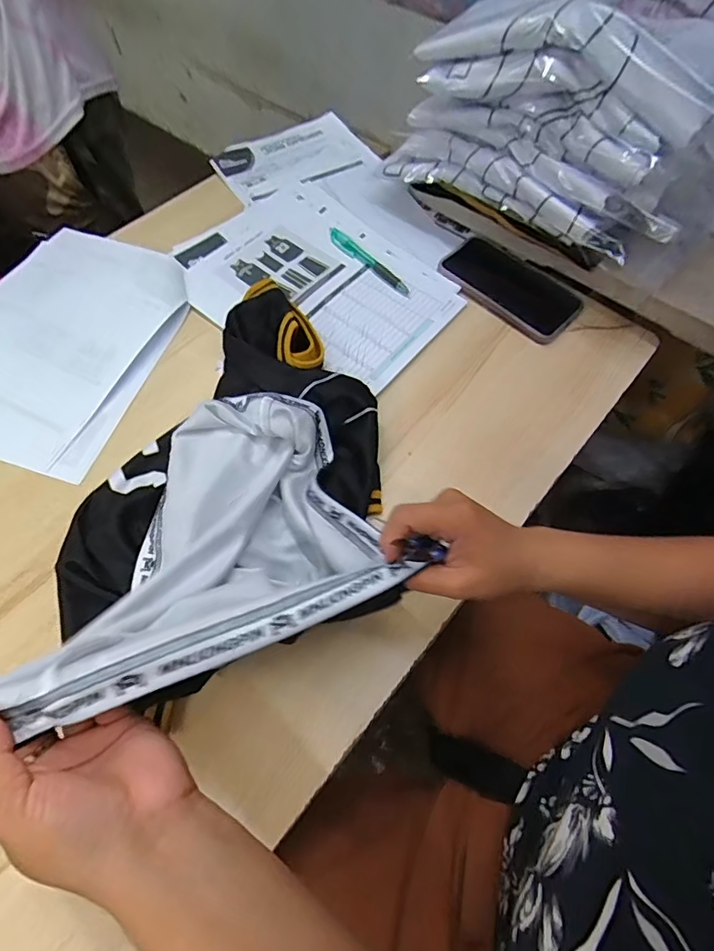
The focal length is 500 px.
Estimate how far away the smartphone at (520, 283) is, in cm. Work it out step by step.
Edges: (456, 250), (568, 326)
True size parallel to the image plane ≈ 16.5 cm
Size in pixels = √((568 - 456)² + (326 - 250)²) = 135 px
Depth = focal length × true size / size in pixels = 500 × 16.5 / 135 = 61.1 cm
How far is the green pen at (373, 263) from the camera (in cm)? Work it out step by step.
Edges: (330, 231), (409, 295)
True size parallel to the image plane ≈ 12.4 cm
Size in pixels = √((409 - 330)² + (295 - 231)²) = 102 px
Depth = focal length × true size / size in pixels = 500 × 12.4 / 102 = 60.8 cm
